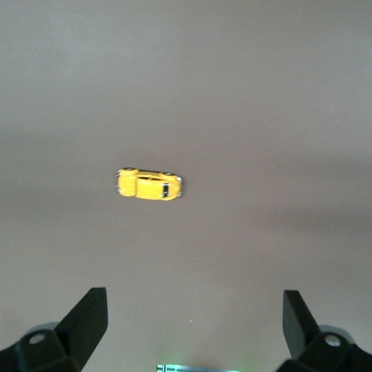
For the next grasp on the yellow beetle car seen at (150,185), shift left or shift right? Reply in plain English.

To line up with the yellow beetle car seen at (150,185), the gripper must shift left.

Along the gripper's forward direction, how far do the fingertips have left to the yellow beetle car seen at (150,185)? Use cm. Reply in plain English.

In the pointing direction, the distance still to close between the jaws and the yellow beetle car seen at (150,185) is 34 centimetres.

